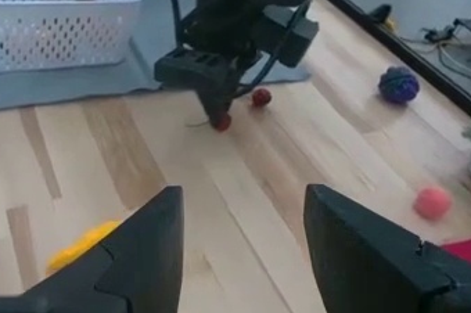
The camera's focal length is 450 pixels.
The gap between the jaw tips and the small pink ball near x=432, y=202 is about 409 millimeters.
